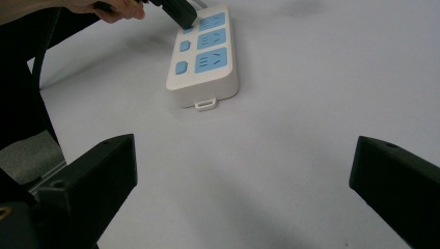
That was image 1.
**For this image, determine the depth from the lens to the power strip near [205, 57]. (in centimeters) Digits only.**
23.4

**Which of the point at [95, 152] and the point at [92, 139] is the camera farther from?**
point at [92, 139]

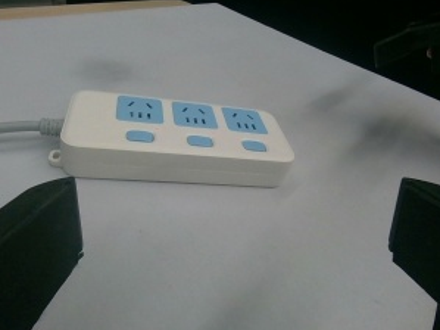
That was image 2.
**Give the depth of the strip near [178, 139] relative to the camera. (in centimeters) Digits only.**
22.3

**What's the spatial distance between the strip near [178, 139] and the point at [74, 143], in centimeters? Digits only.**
6.8

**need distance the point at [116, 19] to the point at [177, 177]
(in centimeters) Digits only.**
32.7

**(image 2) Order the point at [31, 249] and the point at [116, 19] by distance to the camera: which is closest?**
point at [31, 249]

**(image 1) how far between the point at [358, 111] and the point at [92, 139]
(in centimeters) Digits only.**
26.6

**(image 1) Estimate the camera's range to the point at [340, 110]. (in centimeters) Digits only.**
18.1

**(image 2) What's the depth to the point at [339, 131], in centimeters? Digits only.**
35.4

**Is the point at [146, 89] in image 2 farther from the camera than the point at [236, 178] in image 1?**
Yes

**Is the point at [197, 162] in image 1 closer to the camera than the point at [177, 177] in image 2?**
Yes

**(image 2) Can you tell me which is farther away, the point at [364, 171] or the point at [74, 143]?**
point at [364, 171]

